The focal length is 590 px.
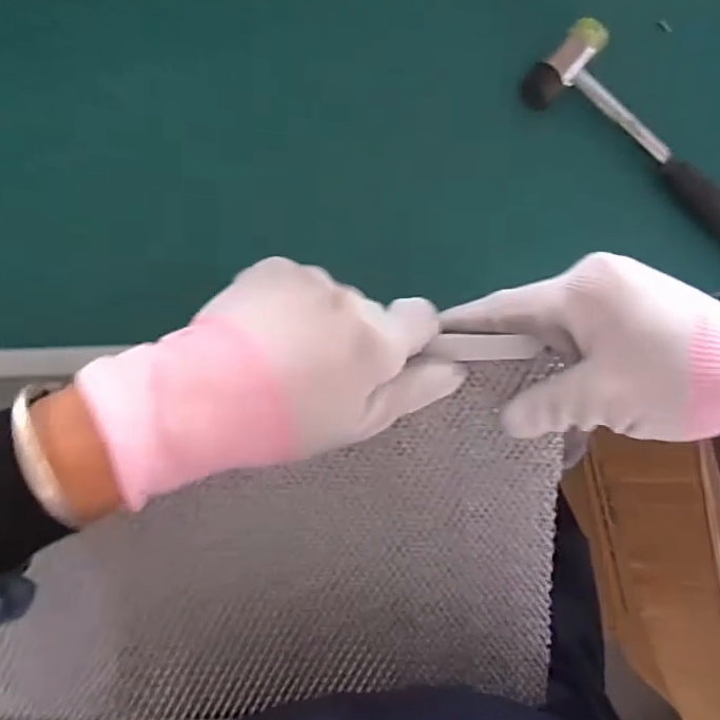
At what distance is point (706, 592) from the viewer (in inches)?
24.00

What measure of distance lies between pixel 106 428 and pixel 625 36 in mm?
405

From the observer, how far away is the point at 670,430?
21.8 cm

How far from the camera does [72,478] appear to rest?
21.9 centimetres

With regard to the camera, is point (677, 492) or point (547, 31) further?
point (677, 492)

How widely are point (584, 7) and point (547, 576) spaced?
13.93 inches

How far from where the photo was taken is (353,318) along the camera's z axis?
226 millimetres

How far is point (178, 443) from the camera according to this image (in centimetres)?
22.0

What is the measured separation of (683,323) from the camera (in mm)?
204

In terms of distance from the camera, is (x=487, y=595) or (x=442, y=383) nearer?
(x=442, y=383)

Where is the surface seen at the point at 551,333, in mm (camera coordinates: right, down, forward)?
(80, -11, 240)

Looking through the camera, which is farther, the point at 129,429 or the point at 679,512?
the point at 679,512

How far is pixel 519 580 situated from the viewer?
1.001 feet

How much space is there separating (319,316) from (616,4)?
325mm

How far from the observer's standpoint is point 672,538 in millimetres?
635

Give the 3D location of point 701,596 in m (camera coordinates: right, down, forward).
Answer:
(0.370, 0.255, 0.616)

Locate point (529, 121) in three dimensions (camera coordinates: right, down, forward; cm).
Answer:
(11.3, -15.8, 38.0)

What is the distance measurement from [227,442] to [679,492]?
0.565 m

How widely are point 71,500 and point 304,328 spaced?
101 mm

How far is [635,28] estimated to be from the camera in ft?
1.263

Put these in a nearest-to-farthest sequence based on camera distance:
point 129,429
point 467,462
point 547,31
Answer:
point 129,429
point 467,462
point 547,31

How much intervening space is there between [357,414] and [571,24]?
1.000 feet

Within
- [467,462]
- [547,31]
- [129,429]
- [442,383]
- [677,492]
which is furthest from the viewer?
[677,492]
